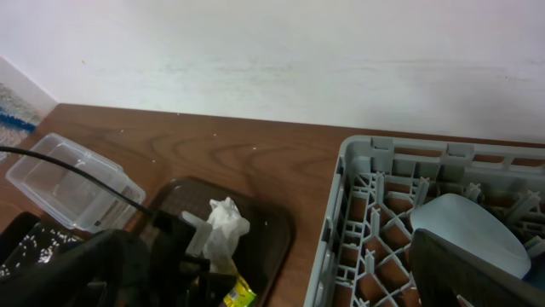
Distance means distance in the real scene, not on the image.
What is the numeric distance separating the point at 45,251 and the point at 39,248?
0.082ft

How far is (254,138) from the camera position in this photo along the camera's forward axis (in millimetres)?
602

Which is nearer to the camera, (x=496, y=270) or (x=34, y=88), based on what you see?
(x=496, y=270)

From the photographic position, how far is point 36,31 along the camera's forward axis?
0.661 metres

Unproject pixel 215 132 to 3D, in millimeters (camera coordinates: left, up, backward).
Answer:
(129, 45, -649)

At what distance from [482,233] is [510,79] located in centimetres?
22.1

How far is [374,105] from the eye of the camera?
47.5 centimetres

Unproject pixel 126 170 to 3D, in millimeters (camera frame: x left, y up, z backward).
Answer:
(344, -45, -659)

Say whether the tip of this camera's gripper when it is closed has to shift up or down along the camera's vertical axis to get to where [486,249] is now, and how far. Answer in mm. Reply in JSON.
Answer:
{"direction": "down", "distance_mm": 59}

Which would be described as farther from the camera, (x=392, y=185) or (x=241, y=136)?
(x=241, y=136)

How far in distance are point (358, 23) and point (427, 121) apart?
209 millimetres

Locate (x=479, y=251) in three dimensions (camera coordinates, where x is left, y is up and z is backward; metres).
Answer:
(-0.203, -0.097, -0.265)

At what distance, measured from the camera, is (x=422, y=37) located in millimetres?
356

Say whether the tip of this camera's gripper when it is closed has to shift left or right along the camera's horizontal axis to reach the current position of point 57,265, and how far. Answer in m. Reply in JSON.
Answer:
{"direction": "left", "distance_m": 0.052}

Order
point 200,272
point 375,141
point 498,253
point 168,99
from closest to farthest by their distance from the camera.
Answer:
point 498,253
point 200,272
point 375,141
point 168,99

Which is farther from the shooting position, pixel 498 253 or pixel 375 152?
pixel 375 152

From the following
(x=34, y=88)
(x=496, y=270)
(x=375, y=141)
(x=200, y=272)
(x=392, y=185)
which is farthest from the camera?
(x=34, y=88)

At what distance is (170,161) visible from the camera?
0.635 metres

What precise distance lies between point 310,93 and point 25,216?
0.715 metres

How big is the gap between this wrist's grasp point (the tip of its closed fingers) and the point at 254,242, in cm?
38.3

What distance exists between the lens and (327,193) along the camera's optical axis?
476mm

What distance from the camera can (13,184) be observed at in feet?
2.492

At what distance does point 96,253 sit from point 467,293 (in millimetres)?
99

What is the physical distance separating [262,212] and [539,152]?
0.384 m

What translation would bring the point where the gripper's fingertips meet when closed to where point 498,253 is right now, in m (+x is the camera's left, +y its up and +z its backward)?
(-0.219, -0.063, -0.168)

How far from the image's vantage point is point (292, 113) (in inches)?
22.53

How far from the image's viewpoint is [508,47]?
330mm
